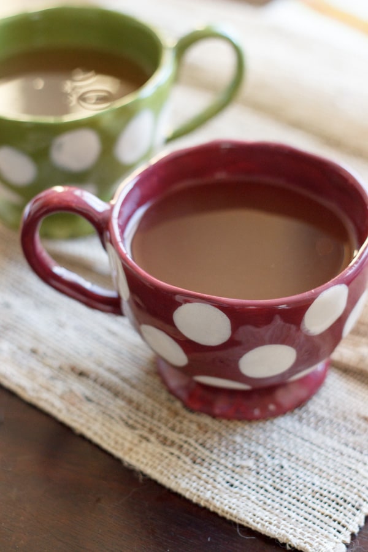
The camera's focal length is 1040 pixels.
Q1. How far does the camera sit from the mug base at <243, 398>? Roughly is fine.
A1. ~0.42 m

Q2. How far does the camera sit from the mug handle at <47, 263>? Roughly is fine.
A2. ~0.42 m

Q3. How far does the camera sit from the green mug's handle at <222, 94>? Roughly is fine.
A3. ~0.53 m

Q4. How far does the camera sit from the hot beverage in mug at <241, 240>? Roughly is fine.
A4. ~0.42 m

